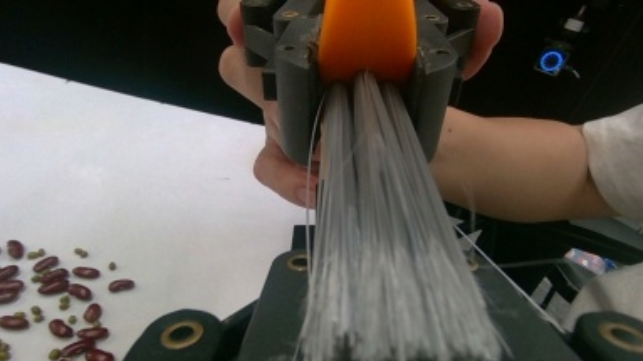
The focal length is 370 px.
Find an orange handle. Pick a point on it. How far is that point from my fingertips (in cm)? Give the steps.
Where the fingertips would meet: pixel (354, 207), depth: about 11.2 cm
Orange handle: pixel (368, 31), depth: about 8.6 cm
Ahead = object depth - fingertip depth = 8.6 - 11.2 = -2.6 cm
Right of the fingertips: about 0.1 cm
Down from the fingertips: about -4.3 cm
Straight-line distance = sqrt(ahead^2 + right^2 + down^2) = sqrt((-2.6)^2 + 0.1^2 + (-4.3)^2) = 5.0 cm
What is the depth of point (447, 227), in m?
0.065
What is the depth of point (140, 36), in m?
0.824
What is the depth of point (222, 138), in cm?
46.1
